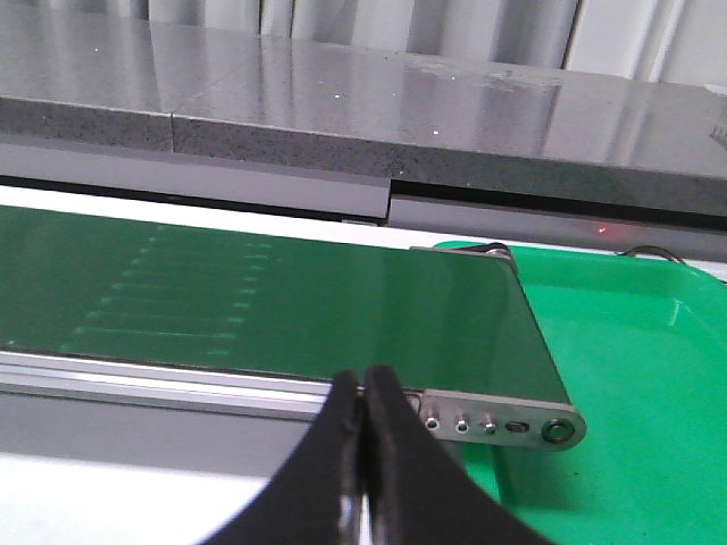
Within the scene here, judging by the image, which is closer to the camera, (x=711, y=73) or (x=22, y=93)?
(x=22, y=93)

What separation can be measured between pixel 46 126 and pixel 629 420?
1.869 ft

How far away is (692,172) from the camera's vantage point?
56.1cm

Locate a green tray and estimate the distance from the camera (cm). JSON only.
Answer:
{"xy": [636, 387], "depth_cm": 40.0}

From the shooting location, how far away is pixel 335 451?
0.265 feet

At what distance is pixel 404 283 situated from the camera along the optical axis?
0.361m

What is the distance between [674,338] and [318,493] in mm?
475

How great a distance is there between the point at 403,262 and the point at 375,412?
29.5 centimetres

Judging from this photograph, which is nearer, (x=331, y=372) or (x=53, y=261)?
(x=331, y=372)

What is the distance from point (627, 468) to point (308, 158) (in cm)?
38.2

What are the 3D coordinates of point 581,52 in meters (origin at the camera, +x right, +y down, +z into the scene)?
(0.426, -0.398, 1.087)

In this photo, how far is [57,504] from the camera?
10.86 inches

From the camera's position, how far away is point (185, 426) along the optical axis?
0.949ft

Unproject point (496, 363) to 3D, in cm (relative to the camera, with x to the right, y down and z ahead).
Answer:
(7.3, 5.6, 29.9)

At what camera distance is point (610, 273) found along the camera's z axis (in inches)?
20.08

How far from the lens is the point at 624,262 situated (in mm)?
509

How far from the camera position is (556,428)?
275 mm

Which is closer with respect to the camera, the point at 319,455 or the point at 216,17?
the point at 319,455
